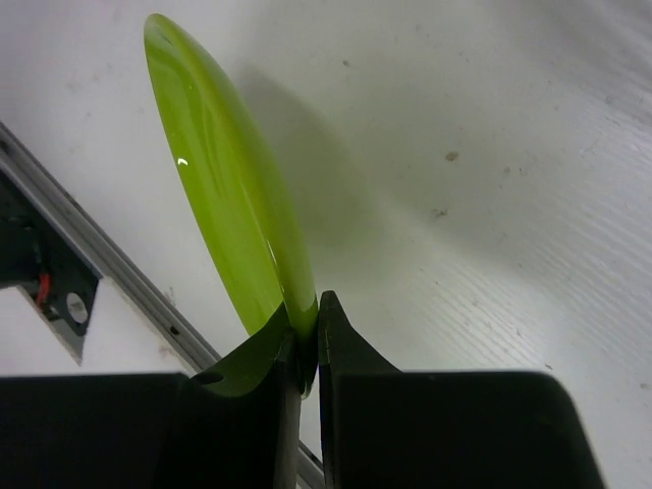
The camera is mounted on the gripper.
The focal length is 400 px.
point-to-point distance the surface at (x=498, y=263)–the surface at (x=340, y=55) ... 0.125 m
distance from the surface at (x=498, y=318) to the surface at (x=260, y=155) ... 0.134 m
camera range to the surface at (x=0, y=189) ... 0.394 m
